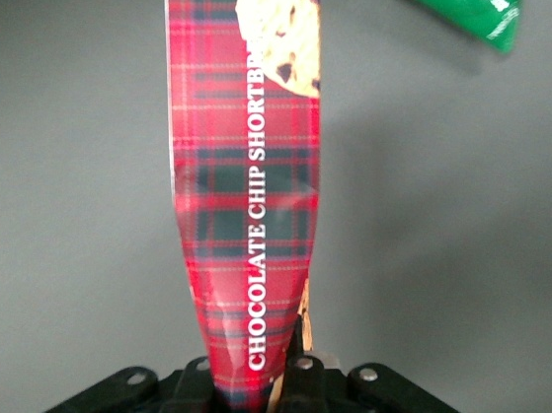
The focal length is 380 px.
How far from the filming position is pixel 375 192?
311 mm

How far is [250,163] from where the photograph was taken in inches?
3.52

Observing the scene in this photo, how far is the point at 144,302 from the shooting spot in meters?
0.35

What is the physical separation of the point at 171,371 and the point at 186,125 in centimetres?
32.6

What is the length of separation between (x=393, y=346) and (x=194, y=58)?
1.001 ft

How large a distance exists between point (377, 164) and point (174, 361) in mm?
255

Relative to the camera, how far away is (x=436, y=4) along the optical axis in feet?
0.89

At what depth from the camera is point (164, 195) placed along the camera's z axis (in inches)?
13.31

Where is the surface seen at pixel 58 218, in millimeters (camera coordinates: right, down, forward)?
(-199, 11, 355)

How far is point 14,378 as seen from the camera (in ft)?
1.25

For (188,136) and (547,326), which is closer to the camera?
(188,136)

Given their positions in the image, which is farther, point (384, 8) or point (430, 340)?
point (430, 340)

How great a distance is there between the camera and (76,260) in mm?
358

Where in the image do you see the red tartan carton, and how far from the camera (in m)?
(247, 191), 0.090 m

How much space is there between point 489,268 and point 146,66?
331 millimetres

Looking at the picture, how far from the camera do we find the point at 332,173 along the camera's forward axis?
0.31m

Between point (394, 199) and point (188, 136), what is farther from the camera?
point (394, 199)

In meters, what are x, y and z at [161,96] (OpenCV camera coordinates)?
(-0.097, -0.094, 0.328)
